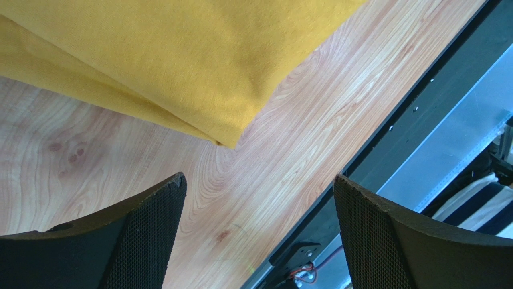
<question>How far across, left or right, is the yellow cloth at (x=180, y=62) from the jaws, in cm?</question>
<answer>left 4.2 cm</answer>
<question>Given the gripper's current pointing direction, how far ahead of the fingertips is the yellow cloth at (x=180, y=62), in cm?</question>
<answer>4.1 cm</answer>
